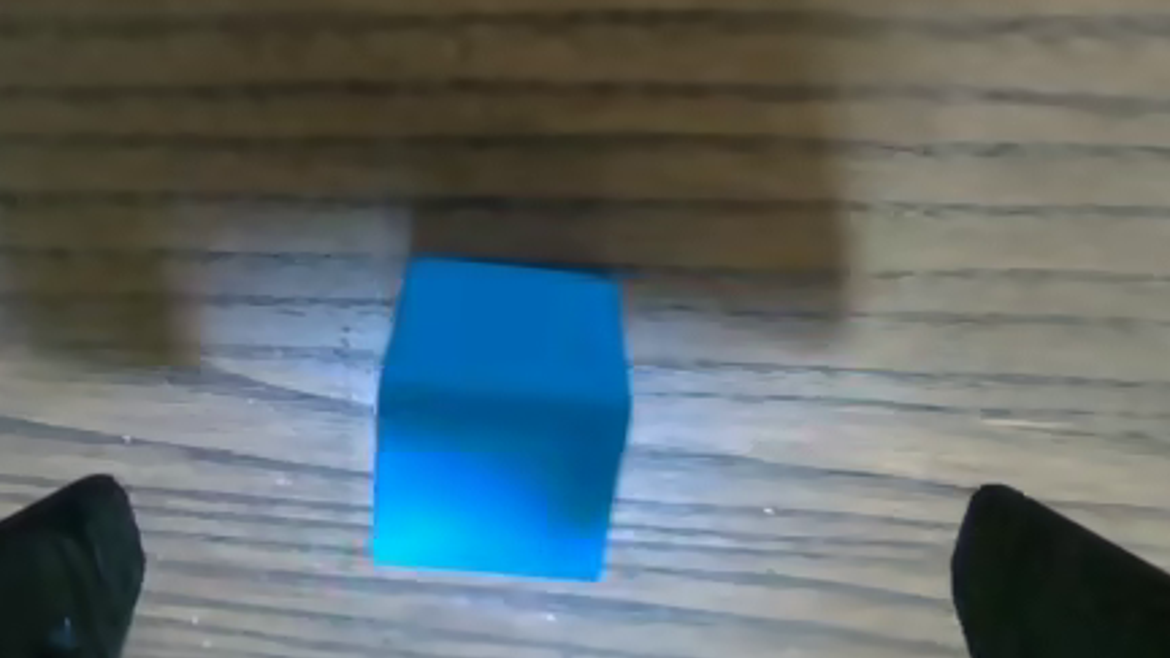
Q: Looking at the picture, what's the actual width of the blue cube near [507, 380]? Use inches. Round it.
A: 1 inch
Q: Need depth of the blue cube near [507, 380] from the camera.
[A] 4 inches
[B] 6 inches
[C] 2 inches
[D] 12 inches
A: [A] 4 inches
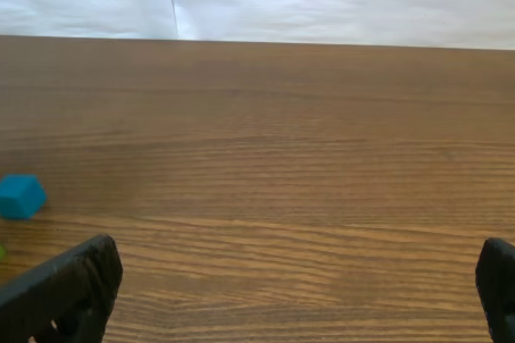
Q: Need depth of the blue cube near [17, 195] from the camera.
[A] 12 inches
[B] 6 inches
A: [A] 12 inches
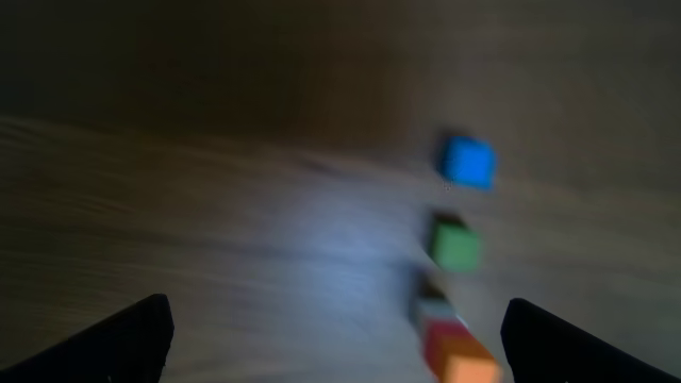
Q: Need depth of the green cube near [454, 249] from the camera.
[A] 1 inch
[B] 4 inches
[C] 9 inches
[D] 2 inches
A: [C] 9 inches
